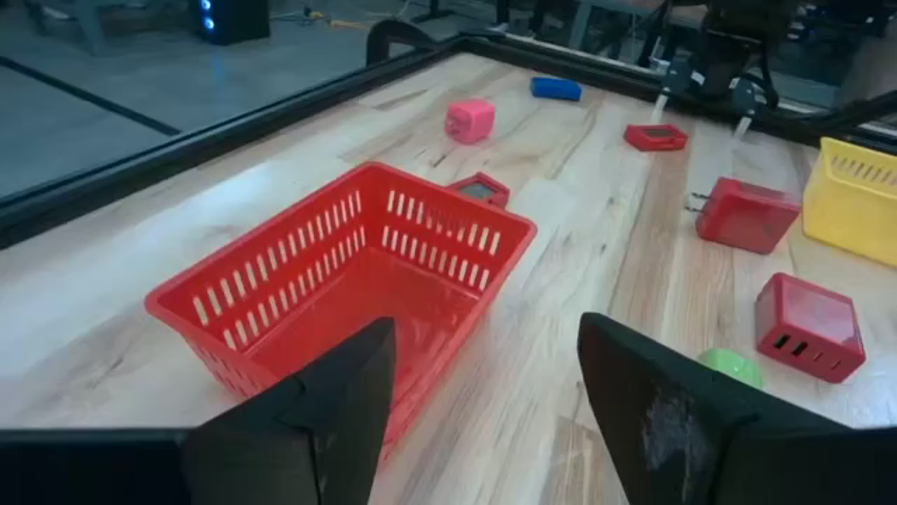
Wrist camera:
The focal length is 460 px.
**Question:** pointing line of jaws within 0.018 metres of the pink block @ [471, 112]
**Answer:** No.

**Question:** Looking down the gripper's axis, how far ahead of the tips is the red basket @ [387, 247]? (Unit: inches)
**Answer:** Something like 7.2 inches.

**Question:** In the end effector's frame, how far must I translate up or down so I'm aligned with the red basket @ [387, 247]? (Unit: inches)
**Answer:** Go 1.6 inches down.

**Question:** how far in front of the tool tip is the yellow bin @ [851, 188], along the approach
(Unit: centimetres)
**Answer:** 25.9 centimetres forward.

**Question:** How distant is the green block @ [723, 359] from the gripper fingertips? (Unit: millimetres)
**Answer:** Around 178 millimetres, I'd say.

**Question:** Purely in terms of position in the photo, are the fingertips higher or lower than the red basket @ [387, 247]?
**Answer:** The fingertips are lower in the photo.

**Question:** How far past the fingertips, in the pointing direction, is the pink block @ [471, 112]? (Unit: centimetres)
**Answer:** 35.9 centimetres more.

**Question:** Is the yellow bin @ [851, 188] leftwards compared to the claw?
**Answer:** No.

